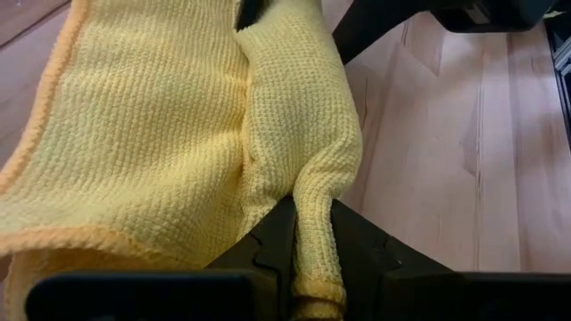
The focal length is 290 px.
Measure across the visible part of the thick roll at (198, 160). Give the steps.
True span ≈ 10.3 cm
Endpoints: (8, 160), (359, 160)
Span in the image = 359 - 8 = 351 px
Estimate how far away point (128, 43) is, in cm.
9.7
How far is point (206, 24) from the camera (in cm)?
11.5
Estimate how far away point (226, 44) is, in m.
0.117
